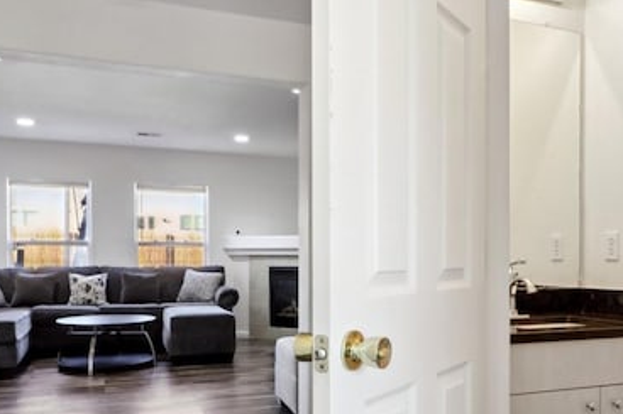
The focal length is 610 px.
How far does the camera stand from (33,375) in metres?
5.57

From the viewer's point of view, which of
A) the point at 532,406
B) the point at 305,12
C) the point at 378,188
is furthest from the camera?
the point at 305,12

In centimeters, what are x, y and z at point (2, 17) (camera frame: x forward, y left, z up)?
(322, 146, 89)

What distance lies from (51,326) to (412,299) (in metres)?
6.25

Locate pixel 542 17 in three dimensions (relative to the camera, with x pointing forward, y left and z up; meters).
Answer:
(2.42, -0.92, 0.75)

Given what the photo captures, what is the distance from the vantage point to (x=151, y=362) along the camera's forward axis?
19.8 ft

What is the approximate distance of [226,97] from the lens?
18.2 feet

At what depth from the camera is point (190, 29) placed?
351cm

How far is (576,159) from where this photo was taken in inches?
96.8

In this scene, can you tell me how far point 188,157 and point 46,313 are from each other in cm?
278

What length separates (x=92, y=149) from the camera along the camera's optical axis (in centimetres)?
811

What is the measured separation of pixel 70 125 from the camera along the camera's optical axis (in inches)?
275

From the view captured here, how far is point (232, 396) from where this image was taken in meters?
4.72

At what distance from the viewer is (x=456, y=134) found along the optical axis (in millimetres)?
1273

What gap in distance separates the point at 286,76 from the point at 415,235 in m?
2.71

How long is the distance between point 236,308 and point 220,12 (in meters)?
5.37

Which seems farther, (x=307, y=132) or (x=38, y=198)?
(x=38, y=198)

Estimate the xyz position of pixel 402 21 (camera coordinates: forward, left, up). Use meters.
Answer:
(1.09, -0.16, 0.32)

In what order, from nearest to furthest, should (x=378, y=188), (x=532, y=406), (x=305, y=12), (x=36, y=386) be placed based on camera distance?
(x=378, y=188) → (x=532, y=406) → (x=305, y=12) → (x=36, y=386)

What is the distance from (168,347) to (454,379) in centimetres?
525

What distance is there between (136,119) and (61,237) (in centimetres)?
234

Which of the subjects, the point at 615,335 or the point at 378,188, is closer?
the point at 378,188

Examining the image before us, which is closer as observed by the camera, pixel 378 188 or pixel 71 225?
pixel 378 188
